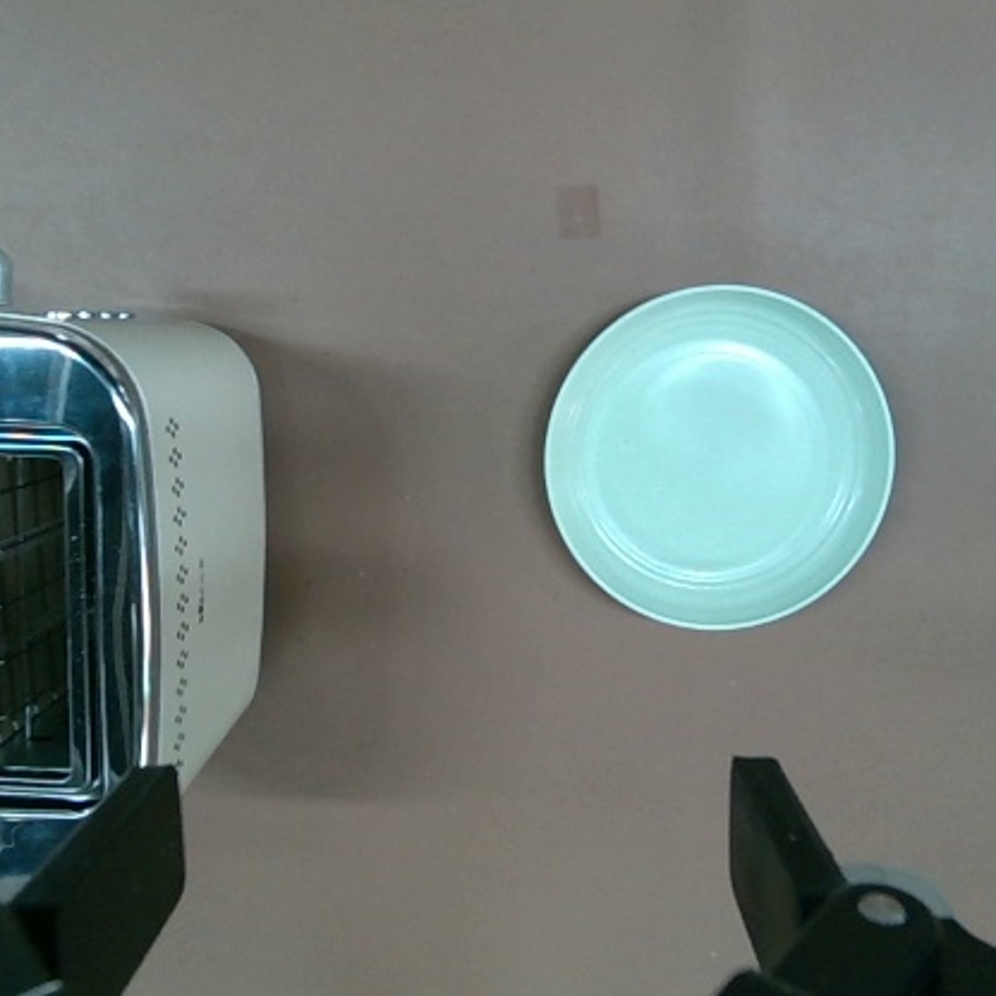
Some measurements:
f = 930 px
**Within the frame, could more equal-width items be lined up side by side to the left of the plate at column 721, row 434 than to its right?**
yes

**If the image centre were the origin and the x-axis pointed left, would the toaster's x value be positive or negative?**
positive

